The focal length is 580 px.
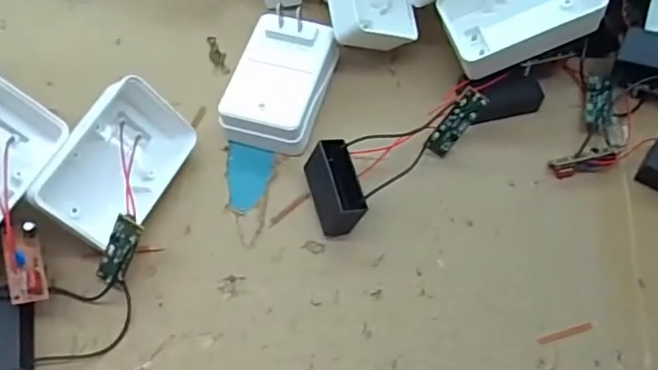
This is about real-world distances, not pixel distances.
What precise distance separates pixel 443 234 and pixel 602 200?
0.102 m

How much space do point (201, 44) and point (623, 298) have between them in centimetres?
31.8

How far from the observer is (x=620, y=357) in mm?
303

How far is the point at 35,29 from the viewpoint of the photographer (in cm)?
42.5

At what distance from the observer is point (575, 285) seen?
1.069 feet

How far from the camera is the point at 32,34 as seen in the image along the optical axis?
0.422m

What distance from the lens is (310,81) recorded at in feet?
1.202

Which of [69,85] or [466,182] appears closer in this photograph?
[466,182]

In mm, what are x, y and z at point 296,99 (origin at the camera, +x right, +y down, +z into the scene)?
(-20, -52, 358)

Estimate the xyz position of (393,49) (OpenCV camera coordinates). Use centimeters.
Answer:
(4.5, -9.4, 40.9)

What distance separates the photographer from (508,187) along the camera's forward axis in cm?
35.6

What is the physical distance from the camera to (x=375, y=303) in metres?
0.321

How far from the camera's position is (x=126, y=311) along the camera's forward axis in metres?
0.317

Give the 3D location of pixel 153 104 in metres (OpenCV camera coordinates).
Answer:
(-0.102, -0.046, 0.344)

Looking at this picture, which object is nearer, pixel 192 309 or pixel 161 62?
pixel 192 309

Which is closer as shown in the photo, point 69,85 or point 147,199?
point 147,199

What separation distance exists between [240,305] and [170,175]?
0.091 meters

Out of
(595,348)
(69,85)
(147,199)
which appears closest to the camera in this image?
(595,348)

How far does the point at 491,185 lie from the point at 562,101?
0.085m

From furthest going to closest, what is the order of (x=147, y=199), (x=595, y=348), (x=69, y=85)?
(x=69, y=85)
(x=147, y=199)
(x=595, y=348)

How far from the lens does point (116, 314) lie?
317mm

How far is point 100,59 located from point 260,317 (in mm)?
221

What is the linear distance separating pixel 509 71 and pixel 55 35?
1.027 feet
